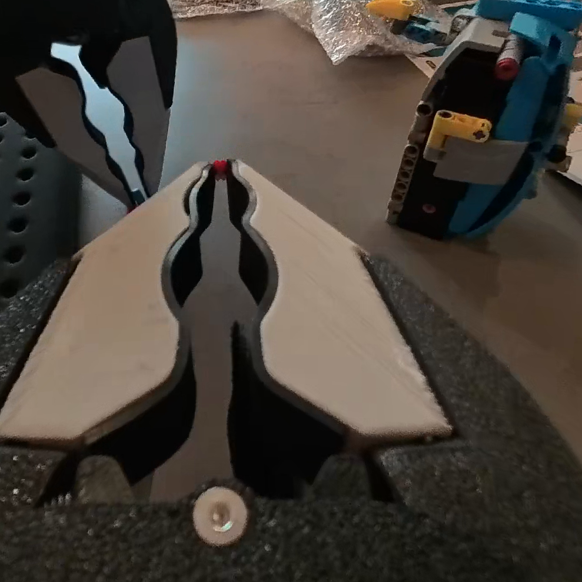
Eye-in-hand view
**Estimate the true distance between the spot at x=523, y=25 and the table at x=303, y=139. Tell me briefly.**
Somewhere around 16 cm.

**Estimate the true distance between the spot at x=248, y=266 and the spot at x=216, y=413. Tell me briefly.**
Somewhere around 12 cm.

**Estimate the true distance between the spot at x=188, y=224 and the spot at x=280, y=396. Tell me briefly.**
Somewhere around 5 cm.

